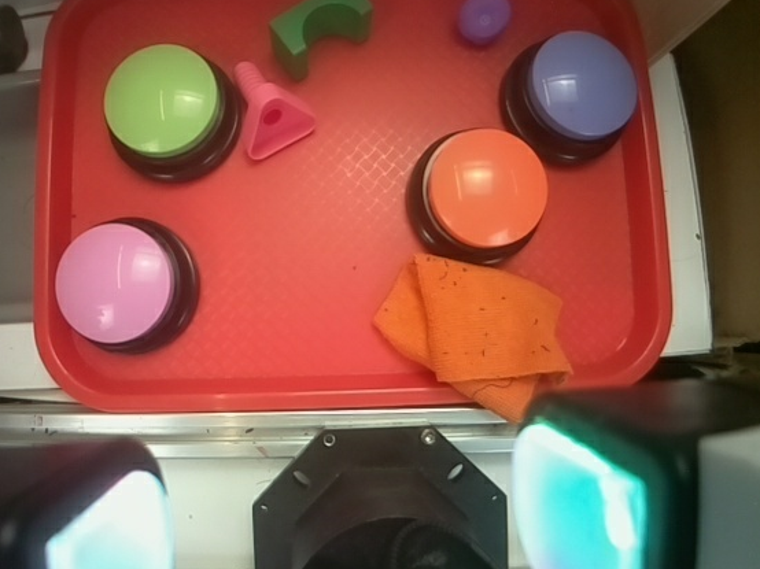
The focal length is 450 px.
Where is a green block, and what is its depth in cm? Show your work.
Pixel: (338, 10)
Edges: (275, 56), (368, 0)
Apparent size = √((368 - 275)² + (56 - 0)²) = 109 px
Real size ≈ 6.8 cm
Depth = focal length · real size / apparent size = 450 · 6.8 / 109 = 28.1 cm
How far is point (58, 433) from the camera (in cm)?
28.0
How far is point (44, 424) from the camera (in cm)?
28.1
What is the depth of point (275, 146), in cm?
28.8
